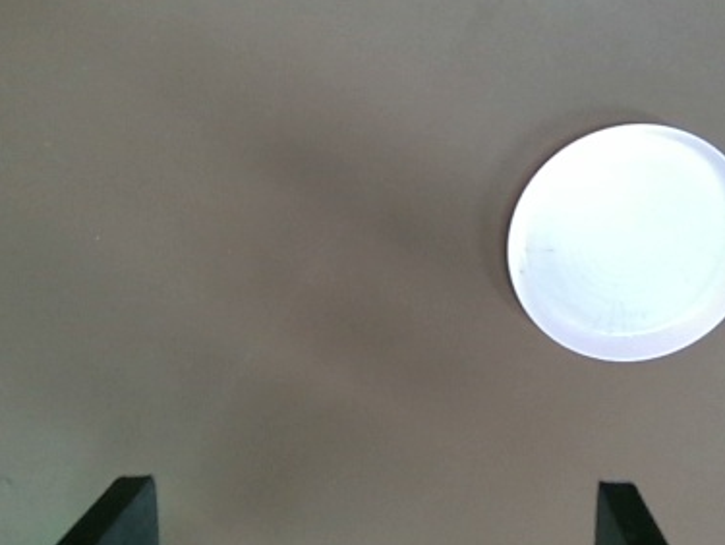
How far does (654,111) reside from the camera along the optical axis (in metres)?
0.52

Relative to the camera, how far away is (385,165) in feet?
1.83

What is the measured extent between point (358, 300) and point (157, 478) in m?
0.24

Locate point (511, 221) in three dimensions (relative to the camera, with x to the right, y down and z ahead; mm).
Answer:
(110, -38, 543)

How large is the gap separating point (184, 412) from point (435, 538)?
0.24 m

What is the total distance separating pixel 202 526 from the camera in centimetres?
68.8

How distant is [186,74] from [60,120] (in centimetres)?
10.3

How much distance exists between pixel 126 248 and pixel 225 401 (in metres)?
0.15

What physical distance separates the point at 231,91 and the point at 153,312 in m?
0.19

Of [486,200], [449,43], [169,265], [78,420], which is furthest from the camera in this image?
[78,420]

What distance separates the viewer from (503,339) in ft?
1.96

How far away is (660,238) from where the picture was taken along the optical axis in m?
0.55

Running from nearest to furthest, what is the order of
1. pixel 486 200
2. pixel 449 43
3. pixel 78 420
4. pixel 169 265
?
pixel 449 43 → pixel 486 200 → pixel 169 265 → pixel 78 420

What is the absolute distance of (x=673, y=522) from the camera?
0.64 m

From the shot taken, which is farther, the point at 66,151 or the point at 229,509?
the point at 229,509

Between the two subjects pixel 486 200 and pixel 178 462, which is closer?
pixel 486 200

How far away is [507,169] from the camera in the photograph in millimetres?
549

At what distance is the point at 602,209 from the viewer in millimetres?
548

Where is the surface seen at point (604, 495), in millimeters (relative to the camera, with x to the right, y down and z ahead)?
(46, 42, 141)

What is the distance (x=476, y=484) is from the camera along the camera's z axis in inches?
25.41

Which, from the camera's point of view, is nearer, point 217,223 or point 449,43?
point 449,43

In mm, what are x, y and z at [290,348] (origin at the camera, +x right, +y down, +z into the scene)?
(-56, 61, 618)

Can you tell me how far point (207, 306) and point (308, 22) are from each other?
0.776 feet
